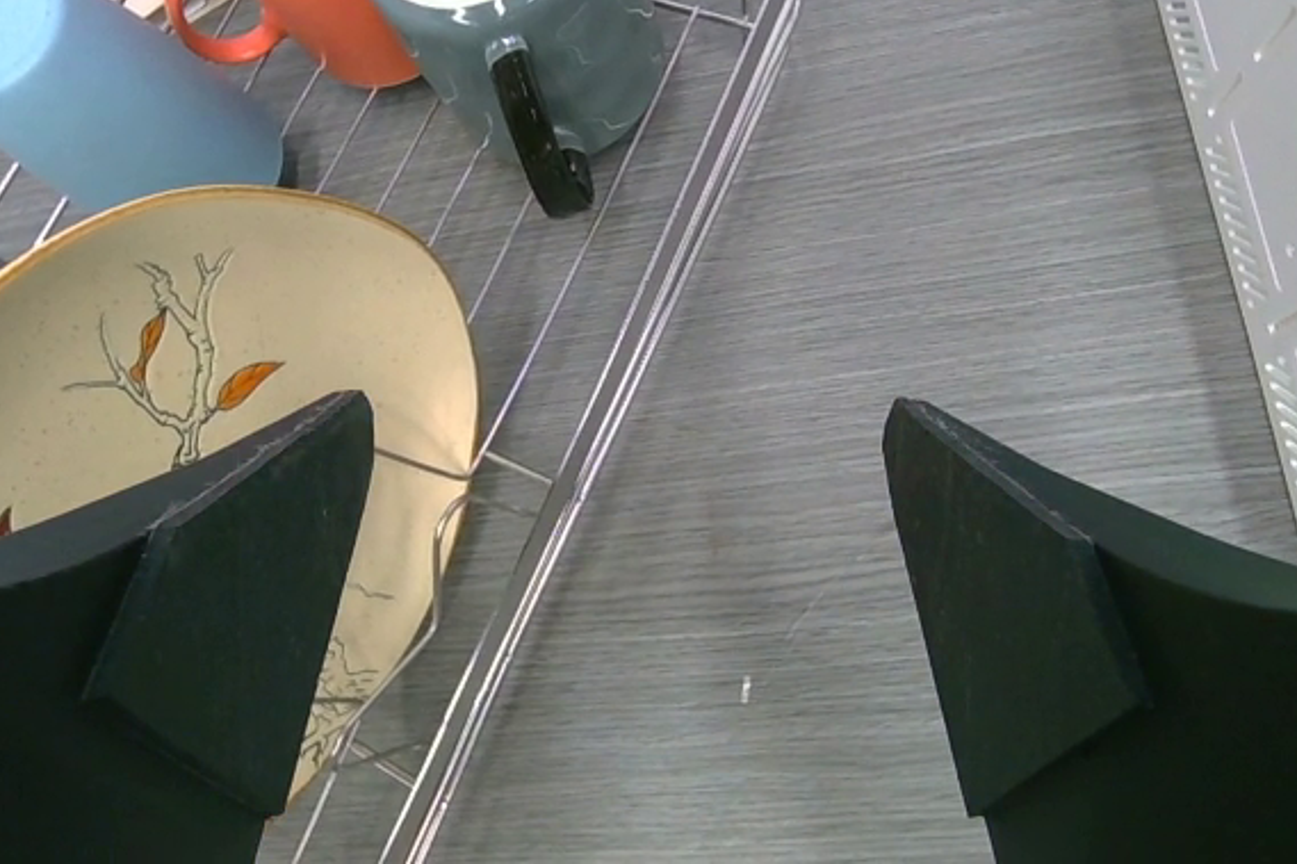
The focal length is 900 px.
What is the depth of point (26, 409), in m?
0.182
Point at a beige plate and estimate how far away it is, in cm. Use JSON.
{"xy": [185, 318], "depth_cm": 21.2}
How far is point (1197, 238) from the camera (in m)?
0.316
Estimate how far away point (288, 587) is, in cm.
11.5
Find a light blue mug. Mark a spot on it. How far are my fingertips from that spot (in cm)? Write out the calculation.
Where the fingertips would meet: pixel (625, 423), depth: about 14.9 cm
Light blue mug: pixel (94, 99), depth: about 28.9 cm
Ahead = object depth - fingertip depth = 28.9 - 14.9 = 14.0 cm
Right of the fingertips: about -17.6 cm
Down from the fingertips: about -8.9 cm
Total distance = sqrt(ahead^2 + right^2 + down^2) = sqrt(14.0^2 + (-17.6)^2 + (-8.9)^2) = 24.2 cm
